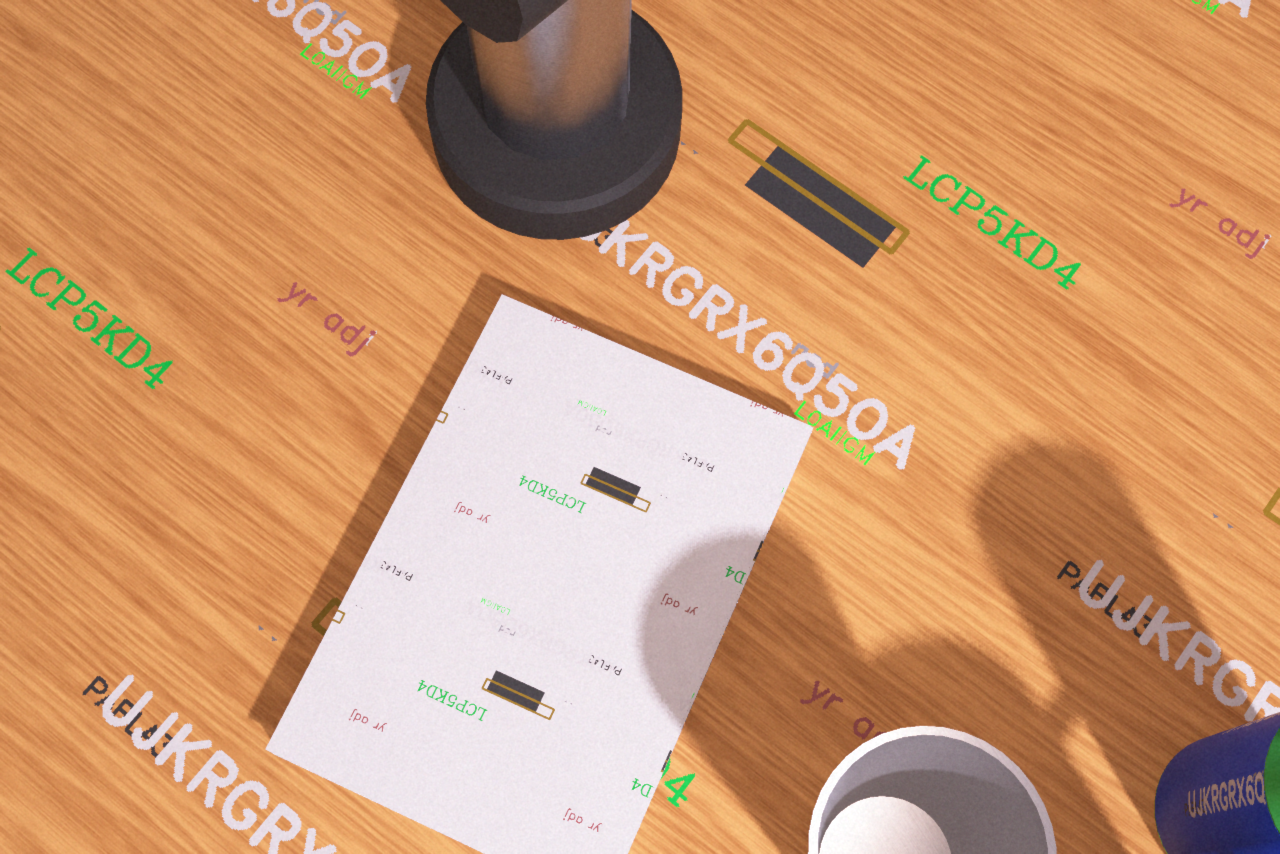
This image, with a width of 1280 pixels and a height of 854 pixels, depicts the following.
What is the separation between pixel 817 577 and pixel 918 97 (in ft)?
0.793

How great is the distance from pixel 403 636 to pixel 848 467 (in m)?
0.206

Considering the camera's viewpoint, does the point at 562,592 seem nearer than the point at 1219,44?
Yes

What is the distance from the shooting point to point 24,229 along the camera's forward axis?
2.347 ft

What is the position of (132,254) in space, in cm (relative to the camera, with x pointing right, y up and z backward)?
(-23.3, 7.9, -71.2)

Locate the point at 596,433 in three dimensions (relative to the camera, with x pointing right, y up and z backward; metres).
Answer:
(-0.019, -0.003, -0.673)

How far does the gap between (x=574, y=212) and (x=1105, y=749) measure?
0.323 metres

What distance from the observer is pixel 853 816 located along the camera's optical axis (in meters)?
0.635

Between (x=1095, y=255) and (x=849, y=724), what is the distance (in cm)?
24.8

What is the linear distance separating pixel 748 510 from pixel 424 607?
5.61 inches

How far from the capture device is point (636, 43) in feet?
2.335

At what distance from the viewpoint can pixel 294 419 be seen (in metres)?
0.689

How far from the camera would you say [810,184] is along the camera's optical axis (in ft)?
2.393

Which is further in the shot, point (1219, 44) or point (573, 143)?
point (1219, 44)

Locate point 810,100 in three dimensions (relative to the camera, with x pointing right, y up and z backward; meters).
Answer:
(0.082, 0.156, -0.744)

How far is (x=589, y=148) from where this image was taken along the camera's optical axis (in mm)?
692

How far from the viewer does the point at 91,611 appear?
0.660 meters

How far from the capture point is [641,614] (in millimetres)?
648

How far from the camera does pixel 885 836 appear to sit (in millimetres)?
633

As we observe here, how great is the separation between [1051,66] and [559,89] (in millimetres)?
261
